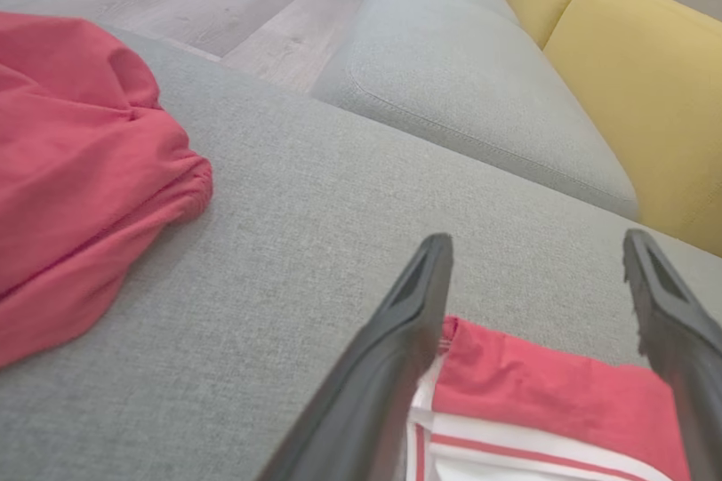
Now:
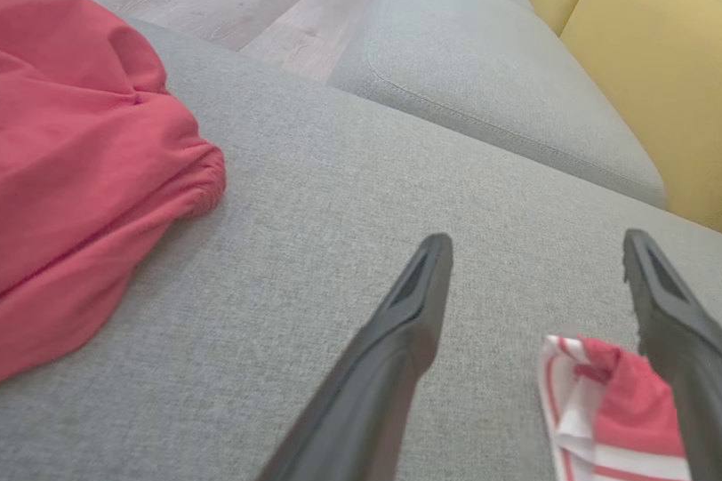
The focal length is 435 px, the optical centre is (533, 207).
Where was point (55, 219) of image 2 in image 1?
[63, 222]
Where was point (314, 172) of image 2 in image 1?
[294, 181]
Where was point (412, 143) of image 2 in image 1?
[388, 155]
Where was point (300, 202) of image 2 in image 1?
[281, 209]
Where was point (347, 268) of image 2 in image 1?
[322, 270]
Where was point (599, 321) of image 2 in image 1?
[556, 322]
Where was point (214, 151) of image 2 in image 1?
[203, 162]
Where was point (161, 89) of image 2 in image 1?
[155, 104]
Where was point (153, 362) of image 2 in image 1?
[146, 349]
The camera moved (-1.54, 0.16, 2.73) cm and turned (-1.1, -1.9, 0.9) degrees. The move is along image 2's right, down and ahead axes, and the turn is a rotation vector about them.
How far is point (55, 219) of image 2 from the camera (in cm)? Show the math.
In image 1: (63, 222)
Lens distortion: too large to triangulate
Depth by eye ≈ 14.1 cm
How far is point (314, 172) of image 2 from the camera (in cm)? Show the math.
In image 1: (294, 181)
Lens distortion: small
Corrected for the turn = (294, 181) rotated by (1.1, 1.9, -0.9) degrees = (312, 177)
Shift in y = 177 − 172 = 5 px, too small to triangulate
Depth by eye ≈ 27.2 cm
